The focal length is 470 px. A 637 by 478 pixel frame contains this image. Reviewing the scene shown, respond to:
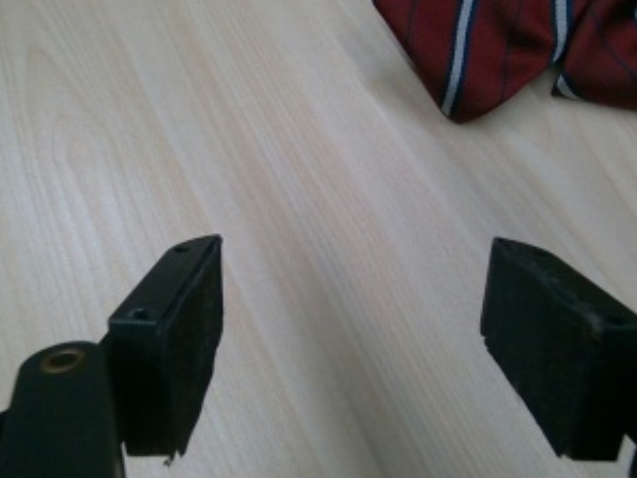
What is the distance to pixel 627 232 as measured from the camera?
0.574 ft

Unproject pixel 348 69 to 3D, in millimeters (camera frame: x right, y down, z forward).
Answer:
(13, -71, 194)

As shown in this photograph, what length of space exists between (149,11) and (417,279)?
0.538 feet

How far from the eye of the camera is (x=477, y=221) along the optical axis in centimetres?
17.7

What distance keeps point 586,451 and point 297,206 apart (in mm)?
125

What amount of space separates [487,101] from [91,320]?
169mm

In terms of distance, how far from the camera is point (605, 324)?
68 millimetres

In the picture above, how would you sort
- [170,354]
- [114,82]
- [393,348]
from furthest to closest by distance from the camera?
[114,82]
[393,348]
[170,354]

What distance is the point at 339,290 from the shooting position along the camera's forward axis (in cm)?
17.1

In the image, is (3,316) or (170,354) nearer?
(170,354)

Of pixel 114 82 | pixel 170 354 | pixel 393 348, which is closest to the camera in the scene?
pixel 170 354

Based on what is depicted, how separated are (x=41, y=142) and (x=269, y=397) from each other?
0.452ft

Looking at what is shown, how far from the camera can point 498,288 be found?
3.89 inches

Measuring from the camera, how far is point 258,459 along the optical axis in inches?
6.15

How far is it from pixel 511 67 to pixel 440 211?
5.9cm

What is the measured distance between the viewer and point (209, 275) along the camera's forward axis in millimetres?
94

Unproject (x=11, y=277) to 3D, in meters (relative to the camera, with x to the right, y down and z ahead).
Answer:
(-0.116, 0.015, 0.174)

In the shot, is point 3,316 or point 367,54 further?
point 367,54

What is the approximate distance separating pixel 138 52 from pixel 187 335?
16.2cm

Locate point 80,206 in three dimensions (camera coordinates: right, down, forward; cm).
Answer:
(-9.4, -1.3, 18.0)

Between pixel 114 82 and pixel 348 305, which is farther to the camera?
pixel 114 82

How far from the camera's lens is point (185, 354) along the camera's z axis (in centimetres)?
7.9

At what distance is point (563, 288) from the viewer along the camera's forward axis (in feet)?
0.258
